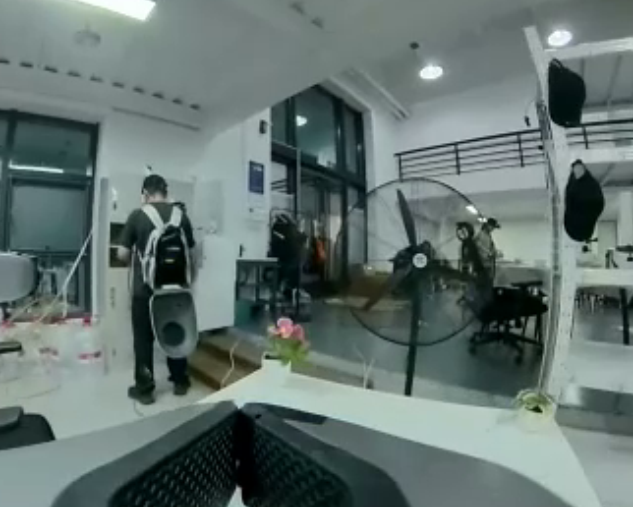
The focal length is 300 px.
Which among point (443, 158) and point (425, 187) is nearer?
point (425, 187)

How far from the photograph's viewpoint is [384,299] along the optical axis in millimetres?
1447

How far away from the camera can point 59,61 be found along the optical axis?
1.787 metres

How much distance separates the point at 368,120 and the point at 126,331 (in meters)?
7.094

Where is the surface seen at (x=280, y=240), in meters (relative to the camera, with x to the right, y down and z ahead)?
(-0.518, -0.186, 4.282)

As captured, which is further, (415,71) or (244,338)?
(415,71)

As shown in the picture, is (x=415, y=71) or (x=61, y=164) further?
(x=415, y=71)

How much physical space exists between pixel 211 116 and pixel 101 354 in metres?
2.924

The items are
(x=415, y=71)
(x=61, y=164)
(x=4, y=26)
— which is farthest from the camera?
(x=415, y=71)

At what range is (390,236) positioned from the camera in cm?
148.3

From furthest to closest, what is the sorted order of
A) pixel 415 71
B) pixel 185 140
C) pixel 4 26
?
pixel 415 71 → pixel 185 140 → pixel 4 26

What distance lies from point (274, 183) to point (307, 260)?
1.437m

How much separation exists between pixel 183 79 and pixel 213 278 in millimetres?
2125

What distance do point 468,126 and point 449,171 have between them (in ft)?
3.832

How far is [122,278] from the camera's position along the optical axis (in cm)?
223.7

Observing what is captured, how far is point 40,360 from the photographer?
5.504 ft

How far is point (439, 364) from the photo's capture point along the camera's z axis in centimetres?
216.6

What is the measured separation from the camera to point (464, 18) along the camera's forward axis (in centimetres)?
167.7

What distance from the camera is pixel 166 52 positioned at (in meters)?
2.110

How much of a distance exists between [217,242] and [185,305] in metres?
1.315

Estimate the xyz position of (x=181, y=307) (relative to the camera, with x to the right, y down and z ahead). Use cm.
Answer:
(-88.4, 36.6, 180.9)

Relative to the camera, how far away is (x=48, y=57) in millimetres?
1673

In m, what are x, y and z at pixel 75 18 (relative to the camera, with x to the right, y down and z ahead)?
(-1.686, -1.850, 1.414)
